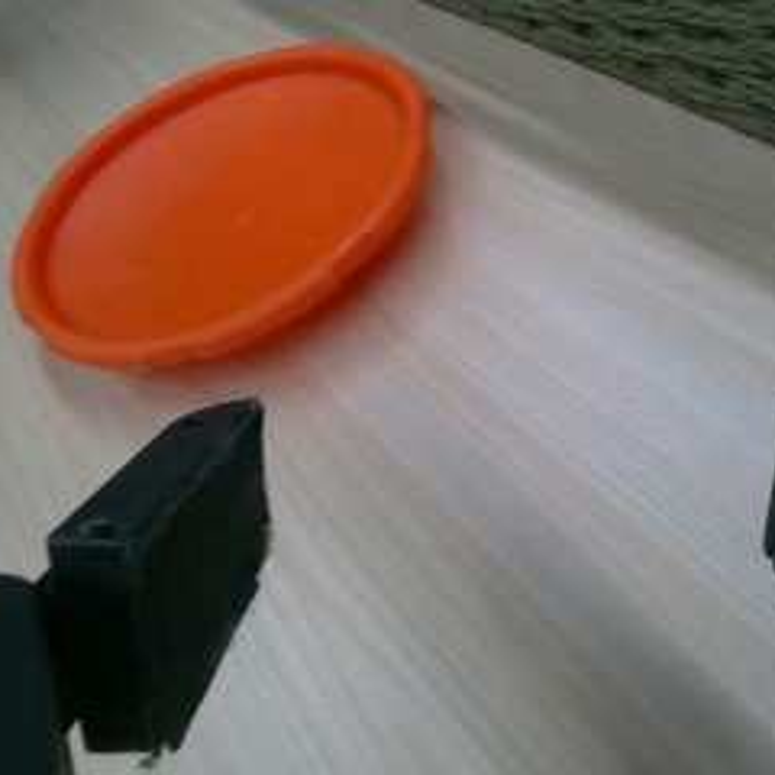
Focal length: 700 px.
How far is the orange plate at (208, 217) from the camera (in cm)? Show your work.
Physical span ≈ 14.7 cm
Edge pixels: (21, 308), (428, 105)
Span in pixels = √((428 - 21)² + (308 - 105)²) = 455 px
Depth = focal length × physical span / span in pixels = 700 × 14.7 / 455 = 22.6 cm
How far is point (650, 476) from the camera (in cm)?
16.2
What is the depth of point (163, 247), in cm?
24.7
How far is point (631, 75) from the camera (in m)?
0.23
